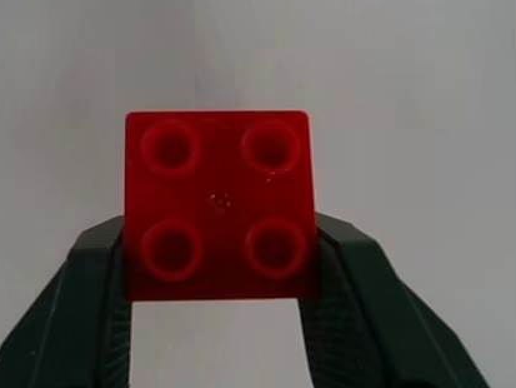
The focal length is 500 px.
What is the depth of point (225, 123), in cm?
8.3
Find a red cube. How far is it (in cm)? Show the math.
Position in the image: (221, 227)
Endpoints: (125, 205), (314, 205)
Apparent size = 314 - 125 = 189 px
True size ~ 3.1 cm
Distance = focal length * true size / apparent size = 500 * 3.1 / 189 = 8.2 cm
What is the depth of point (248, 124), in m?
0.08
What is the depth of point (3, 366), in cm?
6.2
